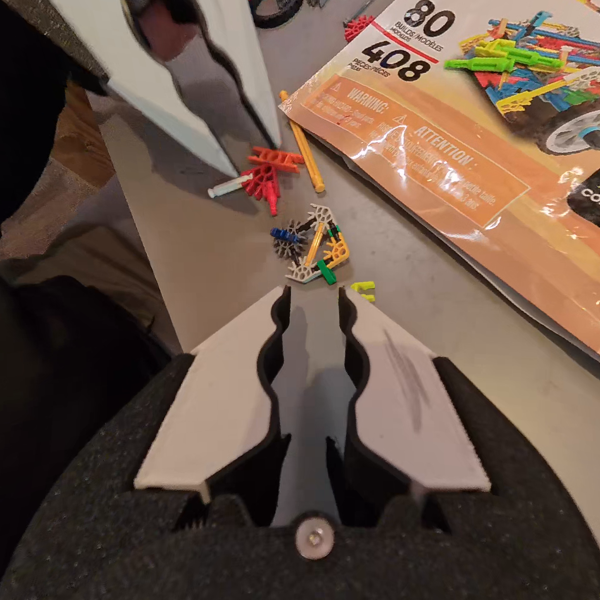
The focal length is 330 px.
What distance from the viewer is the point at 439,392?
8.0cm

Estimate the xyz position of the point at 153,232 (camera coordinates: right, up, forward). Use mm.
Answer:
(-102, 46, 247)

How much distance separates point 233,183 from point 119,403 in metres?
0.171

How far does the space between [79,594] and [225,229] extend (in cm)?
20.2

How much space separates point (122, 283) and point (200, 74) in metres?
0.216

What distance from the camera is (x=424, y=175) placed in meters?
0.176

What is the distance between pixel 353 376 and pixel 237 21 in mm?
163

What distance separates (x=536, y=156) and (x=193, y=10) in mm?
175

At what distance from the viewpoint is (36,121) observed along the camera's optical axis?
1.019ft

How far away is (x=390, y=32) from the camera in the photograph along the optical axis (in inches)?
9.02

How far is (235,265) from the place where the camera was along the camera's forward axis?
0.703 ft

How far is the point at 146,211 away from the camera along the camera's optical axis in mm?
256

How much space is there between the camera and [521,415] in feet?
0.450

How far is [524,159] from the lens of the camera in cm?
16.5

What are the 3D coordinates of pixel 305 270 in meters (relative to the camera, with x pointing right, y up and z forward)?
(0.004, 0.016, 0.193)

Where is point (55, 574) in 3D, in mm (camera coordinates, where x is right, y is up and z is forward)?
(-37, -42, 49)

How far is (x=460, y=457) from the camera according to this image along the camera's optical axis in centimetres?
6.4

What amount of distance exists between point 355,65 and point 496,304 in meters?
0.179
